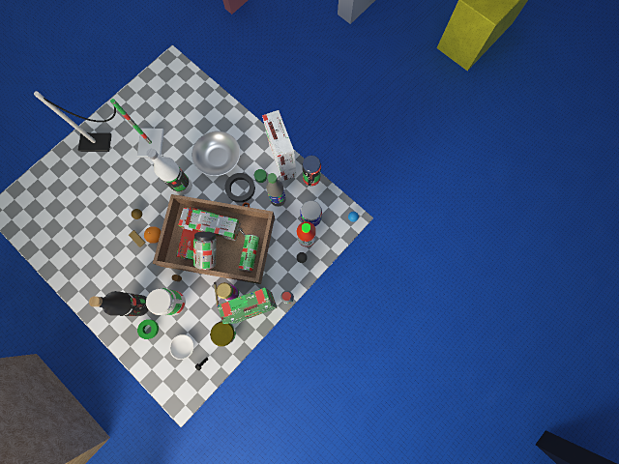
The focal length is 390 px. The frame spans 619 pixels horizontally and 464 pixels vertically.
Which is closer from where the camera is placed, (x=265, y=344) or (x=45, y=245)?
(x=45, y=245)

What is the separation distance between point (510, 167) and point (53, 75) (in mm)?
2718

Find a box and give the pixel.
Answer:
[247,306]

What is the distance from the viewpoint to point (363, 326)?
197.0 cm

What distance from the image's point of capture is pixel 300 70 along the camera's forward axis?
230.7 centimetres

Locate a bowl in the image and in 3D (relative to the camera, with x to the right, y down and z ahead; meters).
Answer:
(216,153), at (-0.369, -0.311, 1.525)

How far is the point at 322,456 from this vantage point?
1.835 metres

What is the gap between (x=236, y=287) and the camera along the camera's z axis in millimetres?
1391

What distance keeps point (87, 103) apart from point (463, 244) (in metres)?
2.287

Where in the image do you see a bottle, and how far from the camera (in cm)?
(276,190), 132.6 cm

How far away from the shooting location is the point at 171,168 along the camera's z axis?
4.269ft

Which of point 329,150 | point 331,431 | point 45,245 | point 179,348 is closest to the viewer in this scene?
point 179,348

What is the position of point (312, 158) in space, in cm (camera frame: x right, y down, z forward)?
(1.2, -26.2, 136.5)

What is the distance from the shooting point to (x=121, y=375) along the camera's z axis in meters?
1.923

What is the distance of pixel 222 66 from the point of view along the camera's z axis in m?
2.316

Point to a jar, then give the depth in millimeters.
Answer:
[311,170], 1354 millimeters

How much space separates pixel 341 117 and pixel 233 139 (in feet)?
3.044

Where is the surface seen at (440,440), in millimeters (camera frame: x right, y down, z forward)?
(628, 998, 1849)

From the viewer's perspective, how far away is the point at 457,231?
207.9 cm

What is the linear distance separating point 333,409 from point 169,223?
1189 millimetres

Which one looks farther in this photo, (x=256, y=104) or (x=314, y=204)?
(x=256, y=104)
